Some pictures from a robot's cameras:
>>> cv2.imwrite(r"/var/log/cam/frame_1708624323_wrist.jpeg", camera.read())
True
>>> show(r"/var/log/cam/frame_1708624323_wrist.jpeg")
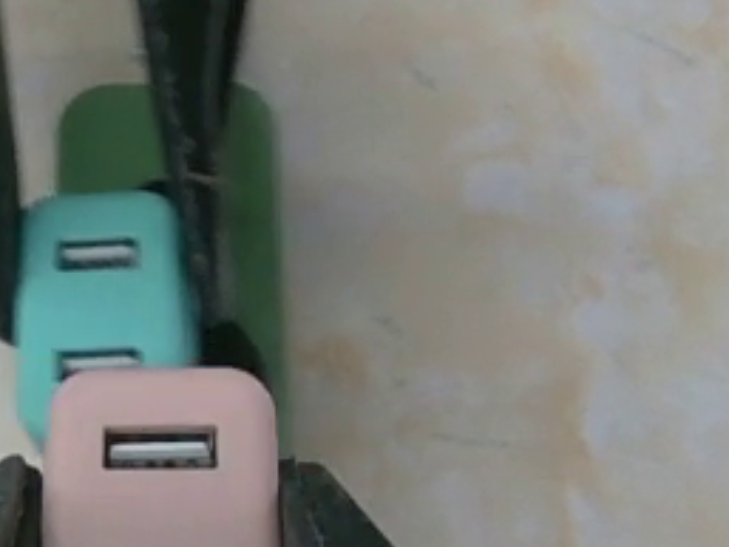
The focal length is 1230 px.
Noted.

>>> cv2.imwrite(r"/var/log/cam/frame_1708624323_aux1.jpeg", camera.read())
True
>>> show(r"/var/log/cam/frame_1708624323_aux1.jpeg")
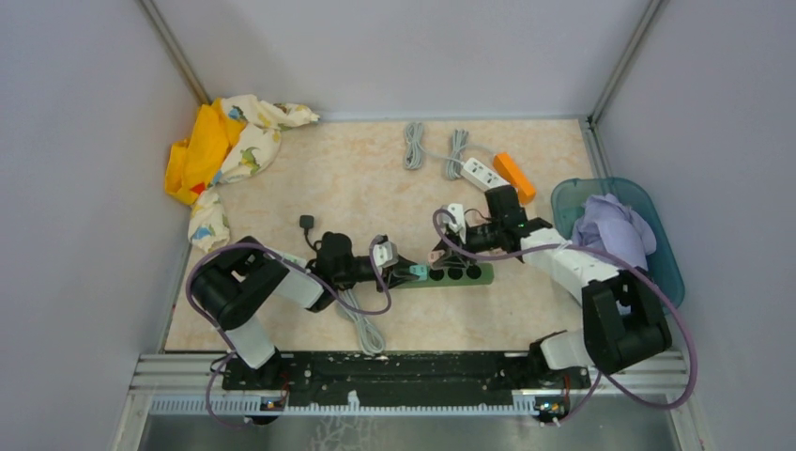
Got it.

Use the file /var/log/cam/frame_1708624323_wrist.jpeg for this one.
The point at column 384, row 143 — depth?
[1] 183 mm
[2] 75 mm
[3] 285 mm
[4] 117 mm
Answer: [3] 285 mm
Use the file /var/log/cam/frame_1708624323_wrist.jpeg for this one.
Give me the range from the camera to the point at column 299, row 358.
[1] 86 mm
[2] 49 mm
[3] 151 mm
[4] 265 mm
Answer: [4] 265 mm
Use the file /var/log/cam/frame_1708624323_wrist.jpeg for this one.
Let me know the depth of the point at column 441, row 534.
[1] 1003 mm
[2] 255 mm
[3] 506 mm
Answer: [2] 255 mm
